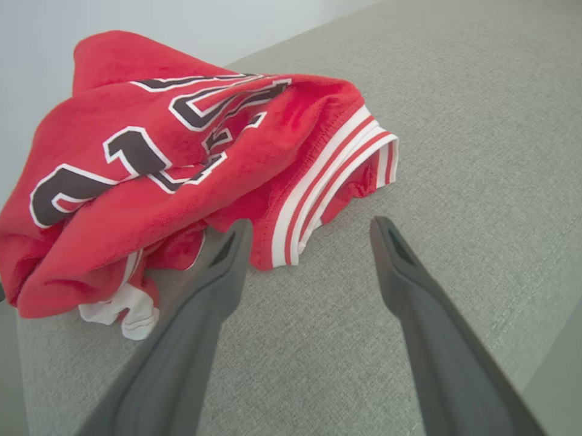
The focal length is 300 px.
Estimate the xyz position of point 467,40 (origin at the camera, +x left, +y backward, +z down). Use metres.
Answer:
(-0.208, -0.361, -0.210)

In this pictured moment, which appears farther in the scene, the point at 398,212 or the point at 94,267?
the point at 398,212

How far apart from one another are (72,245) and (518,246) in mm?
251

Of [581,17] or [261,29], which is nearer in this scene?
[581,17]

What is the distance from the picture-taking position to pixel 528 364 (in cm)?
16.2

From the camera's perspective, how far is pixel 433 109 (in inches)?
11.39

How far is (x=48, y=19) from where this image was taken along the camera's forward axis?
1.707 ft

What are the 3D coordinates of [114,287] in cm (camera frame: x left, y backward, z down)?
(9.3, -15.7, 3.7)

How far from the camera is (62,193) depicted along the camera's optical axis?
0.14m

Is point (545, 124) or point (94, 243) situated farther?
point (545, 124)

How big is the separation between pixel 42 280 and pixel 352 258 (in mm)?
171

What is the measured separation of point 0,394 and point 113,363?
0.71 meters

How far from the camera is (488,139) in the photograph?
254 mm

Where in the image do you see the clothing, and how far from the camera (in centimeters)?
[167, 164], 14.0 centimeters

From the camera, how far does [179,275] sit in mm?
217

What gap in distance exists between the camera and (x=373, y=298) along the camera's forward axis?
190mm

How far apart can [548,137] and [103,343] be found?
36.5 centimetres

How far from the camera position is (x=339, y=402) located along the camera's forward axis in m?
0.16
